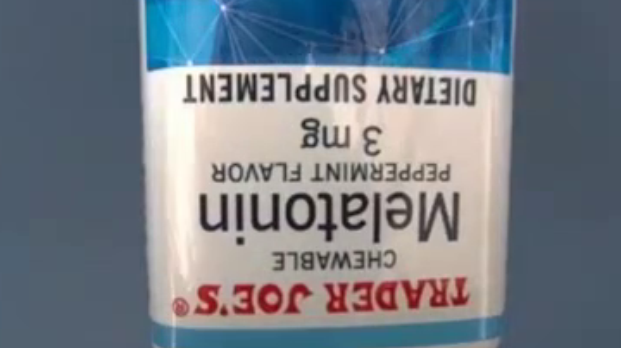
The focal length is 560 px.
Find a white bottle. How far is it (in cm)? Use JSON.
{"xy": [328, 47], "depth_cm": 6.9}
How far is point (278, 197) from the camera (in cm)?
7.1
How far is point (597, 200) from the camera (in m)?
0.191
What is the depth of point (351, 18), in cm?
6.8
